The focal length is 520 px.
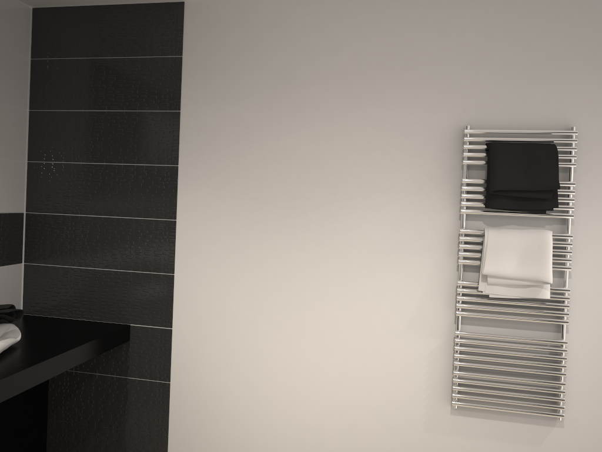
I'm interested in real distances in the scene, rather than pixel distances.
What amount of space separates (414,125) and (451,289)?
2.56ft

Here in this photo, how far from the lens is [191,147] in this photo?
8.73 ft

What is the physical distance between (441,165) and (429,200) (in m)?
0.17

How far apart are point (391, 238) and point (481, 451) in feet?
3.44

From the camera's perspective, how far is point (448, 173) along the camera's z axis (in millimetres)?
2407

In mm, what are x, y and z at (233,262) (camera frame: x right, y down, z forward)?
(-339, 268, 2621)

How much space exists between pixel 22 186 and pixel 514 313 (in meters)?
2.59

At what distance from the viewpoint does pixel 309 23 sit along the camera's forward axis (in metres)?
2.53

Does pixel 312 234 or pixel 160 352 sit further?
pixel 160 352

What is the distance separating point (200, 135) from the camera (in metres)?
2.65

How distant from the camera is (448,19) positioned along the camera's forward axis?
240 centimetres

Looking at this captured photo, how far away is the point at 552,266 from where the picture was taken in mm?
2275

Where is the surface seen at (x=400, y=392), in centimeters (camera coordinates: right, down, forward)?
(47, 87, 246)

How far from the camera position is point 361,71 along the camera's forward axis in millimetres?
2485

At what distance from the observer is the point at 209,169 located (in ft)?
8.67

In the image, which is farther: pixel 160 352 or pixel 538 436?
pixel 160 352

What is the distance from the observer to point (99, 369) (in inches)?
109

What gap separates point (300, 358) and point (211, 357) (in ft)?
1.51

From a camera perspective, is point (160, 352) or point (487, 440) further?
point (160, 352)

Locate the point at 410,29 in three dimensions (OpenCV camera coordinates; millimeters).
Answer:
(513, -840, 2438)

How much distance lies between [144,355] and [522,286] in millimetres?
1886
